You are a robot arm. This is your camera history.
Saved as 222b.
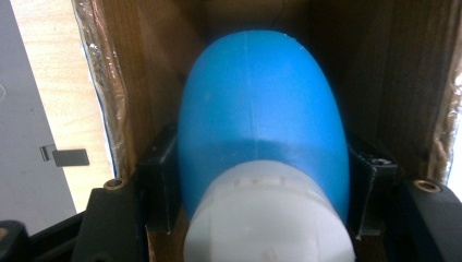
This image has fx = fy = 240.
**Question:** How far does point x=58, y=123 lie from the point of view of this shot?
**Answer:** 0.28 metres

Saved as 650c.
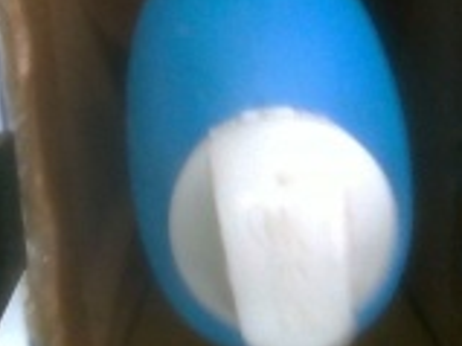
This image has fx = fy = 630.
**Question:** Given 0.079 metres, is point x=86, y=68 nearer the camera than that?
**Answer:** No

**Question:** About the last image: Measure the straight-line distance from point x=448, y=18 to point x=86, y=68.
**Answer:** 0.09 metres

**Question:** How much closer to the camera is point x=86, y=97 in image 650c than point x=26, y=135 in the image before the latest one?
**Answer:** 0.88 metres

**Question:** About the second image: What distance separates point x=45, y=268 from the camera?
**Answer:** 0.13 metres

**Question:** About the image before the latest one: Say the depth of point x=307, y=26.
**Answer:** 0.21 metres

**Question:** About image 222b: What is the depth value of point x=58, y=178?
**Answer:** 1.10 metres

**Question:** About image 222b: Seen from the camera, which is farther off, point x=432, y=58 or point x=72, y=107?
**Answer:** Point x=72, y=107

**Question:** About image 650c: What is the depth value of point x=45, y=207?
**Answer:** 0.12 metres

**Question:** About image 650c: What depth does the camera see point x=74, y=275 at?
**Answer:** 0.14 metres

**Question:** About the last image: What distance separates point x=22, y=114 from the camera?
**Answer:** 0.12 metres

